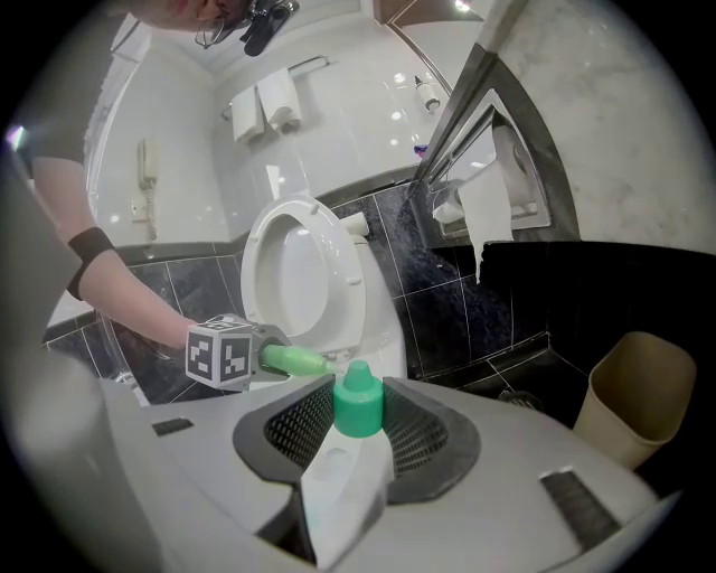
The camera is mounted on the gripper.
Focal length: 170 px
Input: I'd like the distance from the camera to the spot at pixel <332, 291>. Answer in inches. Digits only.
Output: 13.8
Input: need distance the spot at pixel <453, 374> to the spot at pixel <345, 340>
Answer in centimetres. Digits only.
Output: 63.2
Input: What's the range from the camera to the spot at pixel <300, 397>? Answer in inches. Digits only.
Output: 2.8
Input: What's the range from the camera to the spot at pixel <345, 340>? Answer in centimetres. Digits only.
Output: 36.7
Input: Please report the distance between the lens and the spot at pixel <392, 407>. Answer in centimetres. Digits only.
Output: 8.8
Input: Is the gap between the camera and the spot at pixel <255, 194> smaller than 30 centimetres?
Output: Nope.
